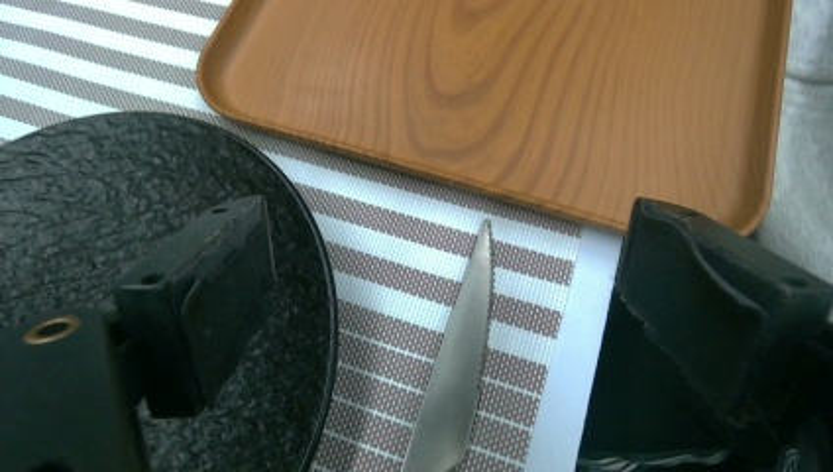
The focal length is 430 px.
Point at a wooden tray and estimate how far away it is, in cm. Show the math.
Position in the image: (511, 89)
Opposite edges: (228, 117), (778, 117)
Size in the image = 778 − 228 = 550 px
True size ≈ 24.5 cm
Distance = focal length × true size ÷ size in the image = 430 × 24.5 ÷ 550 = 19.2 cm
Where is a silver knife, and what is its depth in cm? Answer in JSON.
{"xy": [462, 345], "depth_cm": 16.9}
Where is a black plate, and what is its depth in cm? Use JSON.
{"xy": [89, 207], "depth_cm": 19.0}
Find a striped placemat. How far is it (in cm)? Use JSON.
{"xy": [393, 295], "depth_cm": 18.0}
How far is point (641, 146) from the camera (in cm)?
19.1
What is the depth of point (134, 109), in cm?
21.9
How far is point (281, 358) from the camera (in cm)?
16.2
